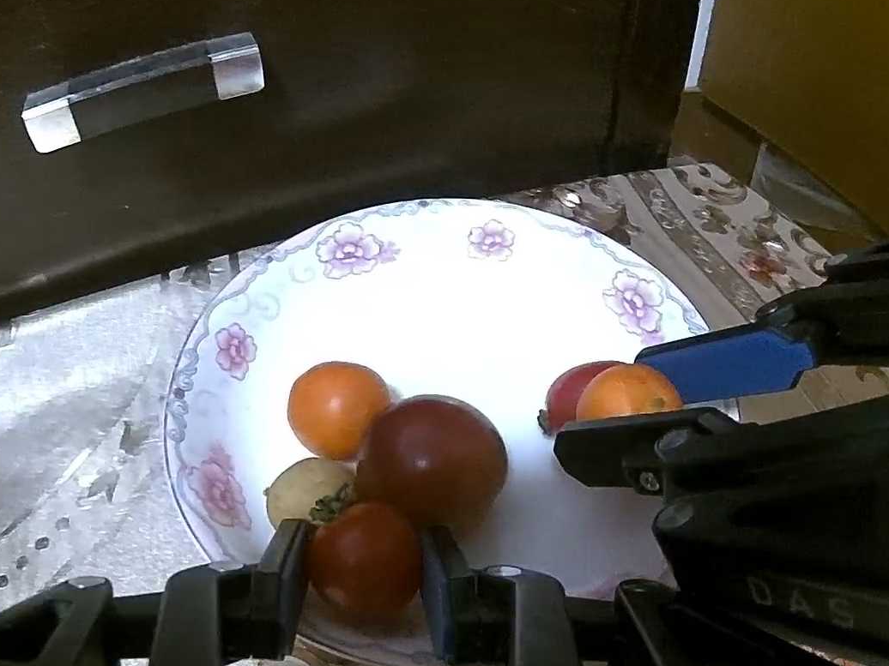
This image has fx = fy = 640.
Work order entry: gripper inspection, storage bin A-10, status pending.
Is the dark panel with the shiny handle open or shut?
It appears to be shut.
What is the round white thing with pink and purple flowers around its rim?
A floral-patterned plate
Guess how far the larger dark red tomato at [435, 459] is from the lens. In centimeters, please.
approximately 15.8 centimetres
what is distance of the small red tomato at [363, 560] to the camera
In centimeters, please.
approximately 13.7 centimetres
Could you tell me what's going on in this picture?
Black robotic grippers are reaching over a white floral plate that holds several small tomatoes or similar round fruits in red, orange and pale yellow.
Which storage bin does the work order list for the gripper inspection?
The work order lists storage bin A-10.
Hey, how wide's the small red tomato at [363, 560], in centimeters?
approximately 2.6 centimetres
